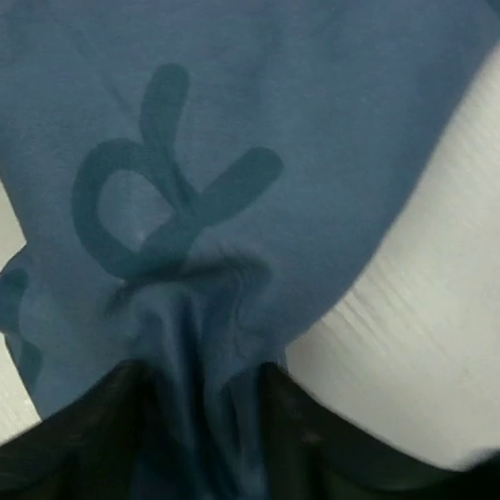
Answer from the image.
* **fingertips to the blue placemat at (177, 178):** 6 cm.
